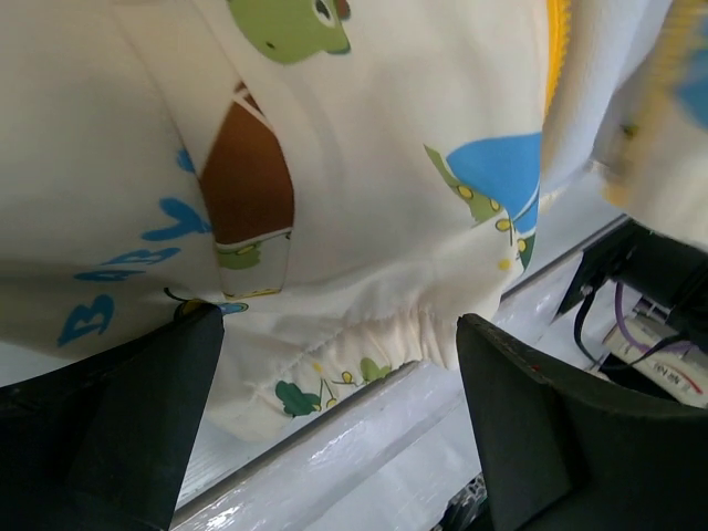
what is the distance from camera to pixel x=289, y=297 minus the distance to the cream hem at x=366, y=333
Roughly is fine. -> -4cm
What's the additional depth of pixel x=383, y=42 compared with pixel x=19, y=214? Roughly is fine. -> 3cm
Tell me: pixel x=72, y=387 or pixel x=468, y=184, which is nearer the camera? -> pixel x=72, y=387
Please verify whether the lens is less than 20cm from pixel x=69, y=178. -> yes
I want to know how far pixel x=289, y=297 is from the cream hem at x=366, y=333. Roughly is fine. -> 5cm
